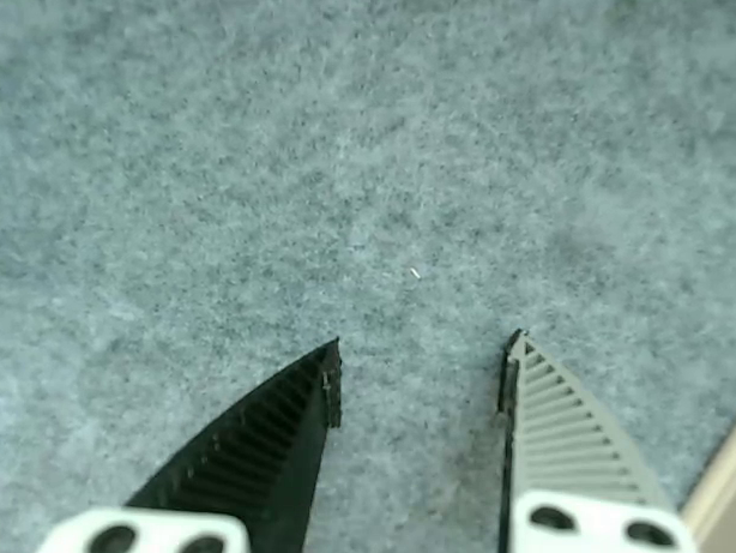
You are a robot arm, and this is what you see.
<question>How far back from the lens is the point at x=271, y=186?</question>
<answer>0.122 m</answer>
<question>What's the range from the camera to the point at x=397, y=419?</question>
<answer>0.130 m</answer>
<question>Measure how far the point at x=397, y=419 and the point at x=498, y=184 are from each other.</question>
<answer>0.060 m</answer>
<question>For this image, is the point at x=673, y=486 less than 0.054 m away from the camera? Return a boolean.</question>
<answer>false</answer>
